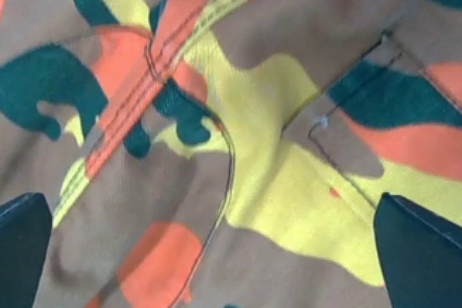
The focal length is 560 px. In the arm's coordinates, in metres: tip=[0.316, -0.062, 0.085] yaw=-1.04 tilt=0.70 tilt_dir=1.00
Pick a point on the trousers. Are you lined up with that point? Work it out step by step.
Trousers: pixel (228, 117)
Going straight down, the gripper lands at: (286, 134)
Error right in the picture ≈ -0.024 m
Error up in the picture ≈ 0.006 m
Picture right, in the arm's axes = (cos(yaw), sin(yaw)) = (cos(-1.04), sin(-1.04)) = (0.506, -0.862)
Picture up, in the arm's axes = (-sin(yaw), cos(yaw)) = (0.862, 0.506)
Move = error right * picture right + error up * picture up = -0.024 * (0.506, -0.862) + 0.006 * (0.862, 0.506) = (-0.007, 0.024) m
New position = tip + move = (0.316, -0.062) + (-0.007, 0.024) = (0.309, -0.038) m
Distance to move = sqrt((-0.007)^2 + 0.024^2) = 0.025 m
Lined up (within 0.02 m)? 0.025 >= 0.02, so no
